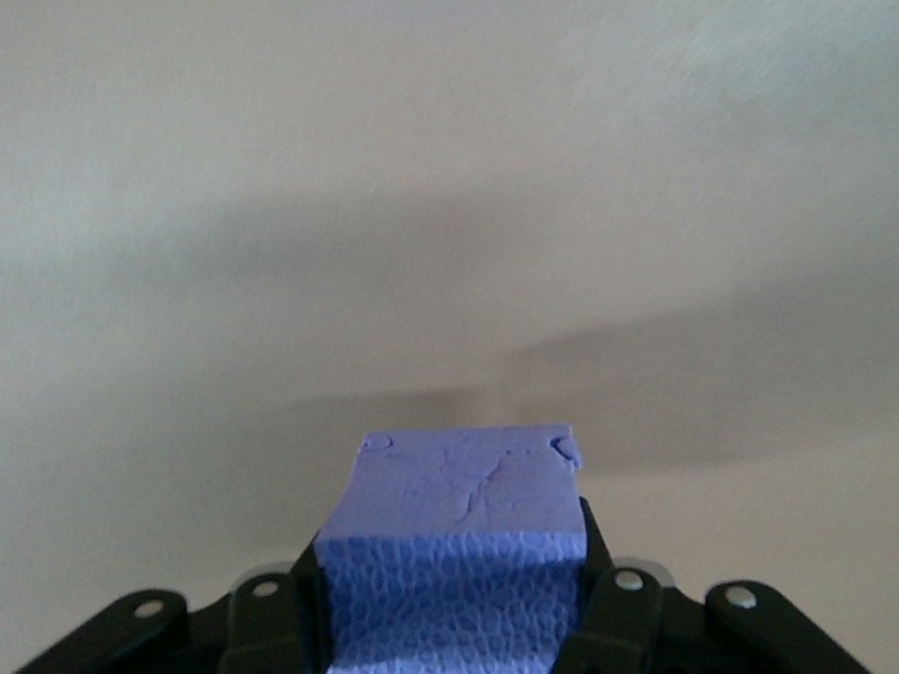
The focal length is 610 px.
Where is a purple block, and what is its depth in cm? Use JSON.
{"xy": [453, 542], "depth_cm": 12.3}
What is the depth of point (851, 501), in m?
0.26
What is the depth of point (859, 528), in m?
0.26
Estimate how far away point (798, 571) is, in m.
0.27
